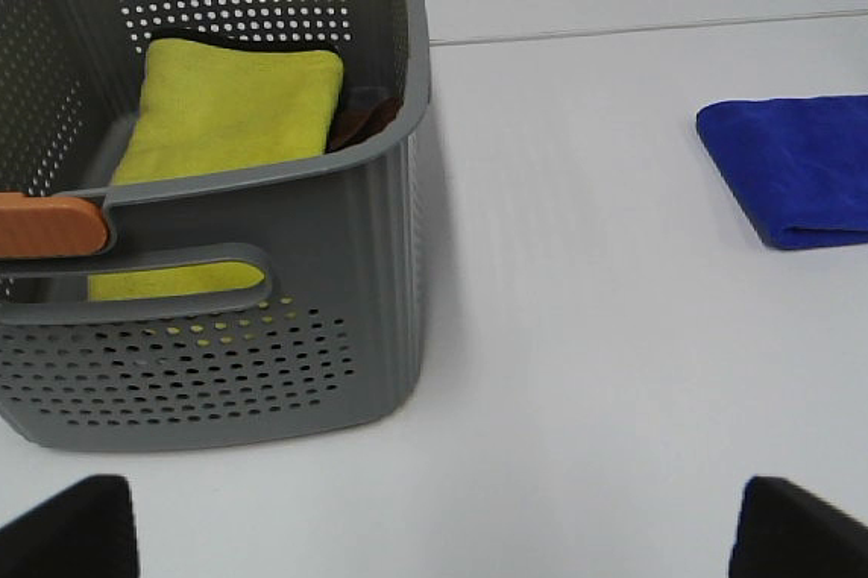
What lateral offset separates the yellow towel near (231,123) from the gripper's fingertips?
left 0.13 metres
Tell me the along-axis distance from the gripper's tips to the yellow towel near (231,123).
0.42 metres
